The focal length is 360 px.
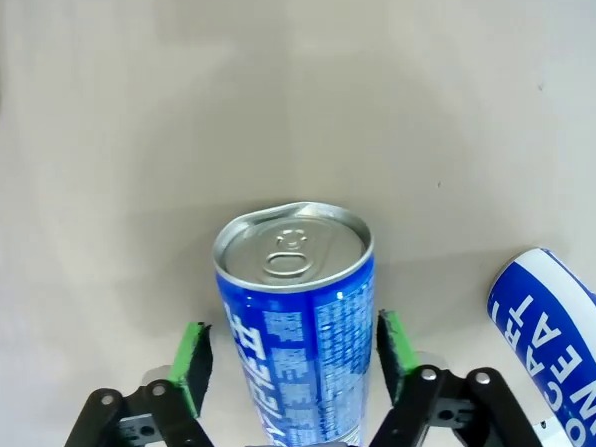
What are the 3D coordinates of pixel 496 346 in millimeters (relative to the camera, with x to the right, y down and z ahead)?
(130, 79, 200)

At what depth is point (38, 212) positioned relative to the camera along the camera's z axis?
124 millimetres

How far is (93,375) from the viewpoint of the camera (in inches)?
6.63

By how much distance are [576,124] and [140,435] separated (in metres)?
0.225

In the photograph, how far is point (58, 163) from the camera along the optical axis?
11.7 centimetres

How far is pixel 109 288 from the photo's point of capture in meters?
0.145

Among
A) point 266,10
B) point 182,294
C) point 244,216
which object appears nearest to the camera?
point 266,10

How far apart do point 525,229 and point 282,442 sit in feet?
0.512

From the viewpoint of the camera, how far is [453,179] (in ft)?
0.466

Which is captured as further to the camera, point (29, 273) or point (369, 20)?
point (29, 273)

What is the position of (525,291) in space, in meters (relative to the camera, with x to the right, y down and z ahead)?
(0.109, 0.032, 0.146)

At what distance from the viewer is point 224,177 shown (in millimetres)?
130

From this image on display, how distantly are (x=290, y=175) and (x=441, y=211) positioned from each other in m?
0.068

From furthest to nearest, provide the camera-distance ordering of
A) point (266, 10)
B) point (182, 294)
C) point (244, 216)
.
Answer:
point (182, 294) > point (244, 216) > point (266, 10)

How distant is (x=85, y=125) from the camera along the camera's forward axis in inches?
4.47

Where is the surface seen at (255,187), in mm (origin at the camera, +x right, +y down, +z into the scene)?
(-16, -14, 133)

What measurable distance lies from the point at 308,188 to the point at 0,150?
131 millimetres

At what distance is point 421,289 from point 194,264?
0.352 ft

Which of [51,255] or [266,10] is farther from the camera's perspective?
[51,255]

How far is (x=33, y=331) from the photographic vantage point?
0.494ft

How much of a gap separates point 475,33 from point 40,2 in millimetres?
166

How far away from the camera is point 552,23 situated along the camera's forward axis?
4.46 inches
